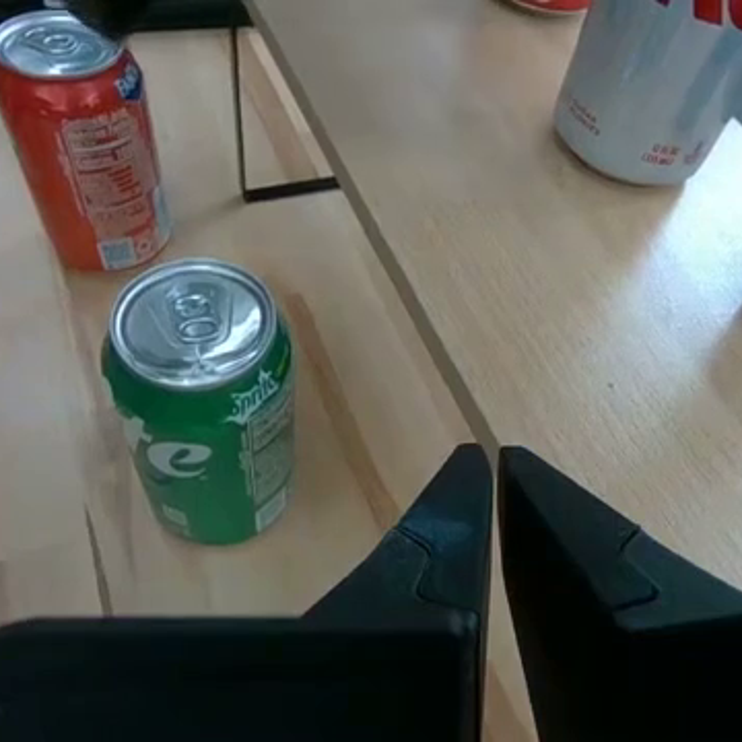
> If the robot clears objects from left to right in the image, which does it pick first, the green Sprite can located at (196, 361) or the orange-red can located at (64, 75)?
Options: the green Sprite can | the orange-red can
the orange-red can
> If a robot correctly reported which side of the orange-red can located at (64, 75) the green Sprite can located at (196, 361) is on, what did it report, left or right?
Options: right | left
right
